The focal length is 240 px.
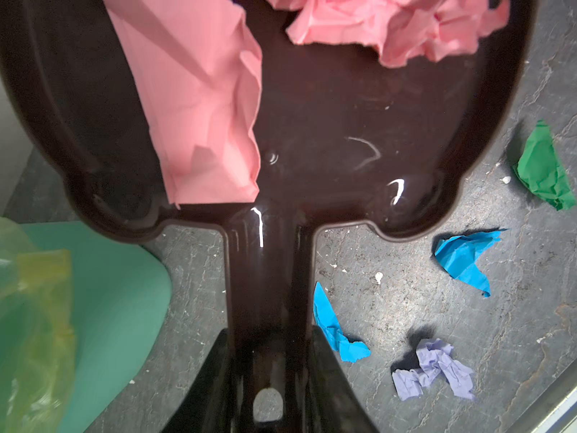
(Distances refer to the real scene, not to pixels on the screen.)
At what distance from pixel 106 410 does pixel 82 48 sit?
0.49 m

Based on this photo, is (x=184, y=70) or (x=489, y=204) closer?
(x=184, y=70)

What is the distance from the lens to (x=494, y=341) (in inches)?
11.15

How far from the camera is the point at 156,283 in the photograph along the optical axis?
298 millimetres

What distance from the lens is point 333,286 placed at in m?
0.30

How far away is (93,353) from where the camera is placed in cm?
20.1

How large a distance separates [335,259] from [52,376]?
26.4 centimetres

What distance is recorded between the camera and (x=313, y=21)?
6.6 cm

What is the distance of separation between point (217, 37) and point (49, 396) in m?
0.23

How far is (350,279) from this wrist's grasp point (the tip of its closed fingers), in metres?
0.22

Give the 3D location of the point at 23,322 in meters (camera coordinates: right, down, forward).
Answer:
(-0.173, 0.065, 0.148)

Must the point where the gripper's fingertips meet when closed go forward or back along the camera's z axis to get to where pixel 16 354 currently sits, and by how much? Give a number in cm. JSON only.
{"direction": "forward", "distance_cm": 4.7}

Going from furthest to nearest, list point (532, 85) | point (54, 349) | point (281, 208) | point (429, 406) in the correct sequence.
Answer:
point (429, 406) → point (532, 85) → point (54, 349) → point (281, 208)

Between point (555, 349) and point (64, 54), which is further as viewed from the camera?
point (555, 349)

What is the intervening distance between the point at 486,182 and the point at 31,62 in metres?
0.35

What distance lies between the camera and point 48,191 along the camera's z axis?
0.35 m

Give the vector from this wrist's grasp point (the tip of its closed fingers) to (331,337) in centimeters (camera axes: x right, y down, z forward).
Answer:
(5.8, 8.7, 20.4)

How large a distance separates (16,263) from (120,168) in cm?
15.5

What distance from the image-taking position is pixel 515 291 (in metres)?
0.28

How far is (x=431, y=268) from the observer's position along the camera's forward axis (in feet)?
0.94

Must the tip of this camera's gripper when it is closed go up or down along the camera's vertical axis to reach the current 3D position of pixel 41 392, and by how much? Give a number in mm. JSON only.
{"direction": "down", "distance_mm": 62}

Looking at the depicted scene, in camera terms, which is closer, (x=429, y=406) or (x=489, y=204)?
(x=489, y=204)

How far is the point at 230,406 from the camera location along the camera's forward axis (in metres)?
0.07

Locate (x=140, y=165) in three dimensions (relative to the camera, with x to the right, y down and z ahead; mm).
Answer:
(-51, -17, 78)

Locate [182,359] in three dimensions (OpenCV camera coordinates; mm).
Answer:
(-151, 188, 339)

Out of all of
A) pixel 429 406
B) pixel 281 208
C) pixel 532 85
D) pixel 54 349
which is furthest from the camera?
pixel 429 406

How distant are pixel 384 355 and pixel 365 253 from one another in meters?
0.12
